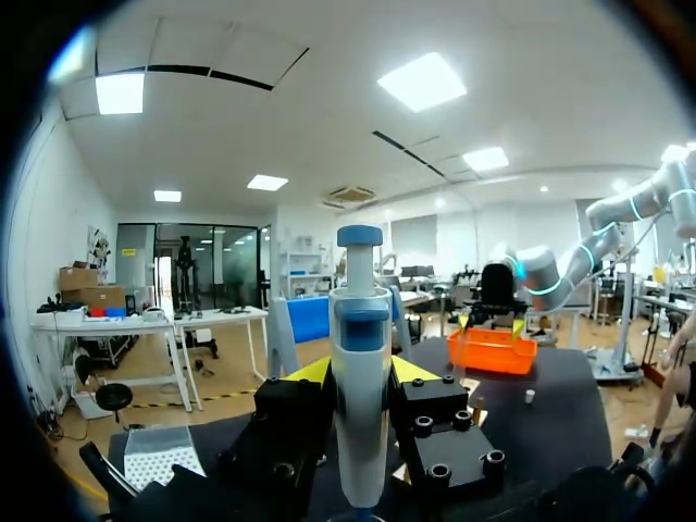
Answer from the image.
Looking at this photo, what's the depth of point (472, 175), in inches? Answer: It's roughly 134.7 inches from the lens.
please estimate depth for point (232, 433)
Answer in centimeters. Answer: Around 31.6 centimeters.
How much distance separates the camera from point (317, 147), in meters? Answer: Roughly 2.649 meters from the viewpoint.
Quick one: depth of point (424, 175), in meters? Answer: Around 3.599 meters.
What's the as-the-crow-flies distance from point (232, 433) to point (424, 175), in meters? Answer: It's about 4.060 meters.
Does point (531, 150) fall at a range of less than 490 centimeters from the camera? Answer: Yes
